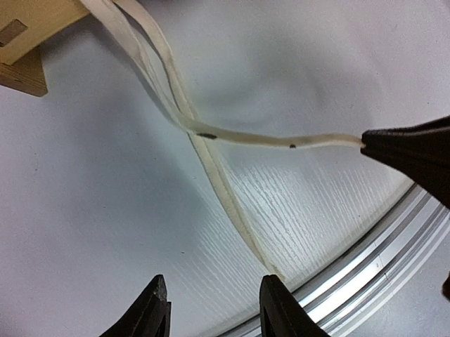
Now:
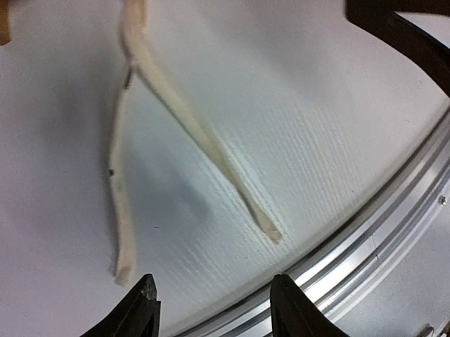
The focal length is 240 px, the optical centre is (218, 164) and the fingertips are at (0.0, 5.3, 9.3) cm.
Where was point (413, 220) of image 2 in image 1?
[425, 236]
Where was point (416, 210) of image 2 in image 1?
[428, 225]
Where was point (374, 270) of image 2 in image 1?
[383, 288]
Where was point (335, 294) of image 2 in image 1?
[343, 311]
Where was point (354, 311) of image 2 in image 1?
[364, 326]
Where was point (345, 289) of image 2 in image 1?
[353, 306]
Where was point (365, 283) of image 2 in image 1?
[374, 300]
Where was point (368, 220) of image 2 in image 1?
[377, 239]
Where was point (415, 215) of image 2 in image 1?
[427, 231]
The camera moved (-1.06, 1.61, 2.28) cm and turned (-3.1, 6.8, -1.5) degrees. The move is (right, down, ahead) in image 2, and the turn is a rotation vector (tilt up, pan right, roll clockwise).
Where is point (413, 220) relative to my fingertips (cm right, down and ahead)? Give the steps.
In image 1: (425, 236)
Lens distortion: too large to triangulate
Depth by eye ≈ 19.2 cm
Right of the camera ≈ 20.9 cm
Down from the camera ≈ 5.9 cm
From the fingertips = (right, down, depth) - fingertips = (20.9, 5.9, 19.2) - (0.0, 5.3, 9.3) = (20.9, 0.6, 9.9) cm
Would the fingertips close on that exact spot? no
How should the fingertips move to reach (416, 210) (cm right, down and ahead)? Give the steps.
In image 1: (428, 225)
Lens distortion: too large to triangulate
Depth by eye ≈ 19.1 cm
Right of the camera ≈ 21.2 cm
Down from the camera ≈ 4.9 cm
From the fingertips = (right, down, depth) - fingertips = (21.2, 4.9, 19.1) - (0.0, 5.3, 9.3) = (21.2, -0.4, 9.8) cm
Would the fingertips close on that exact spot? no
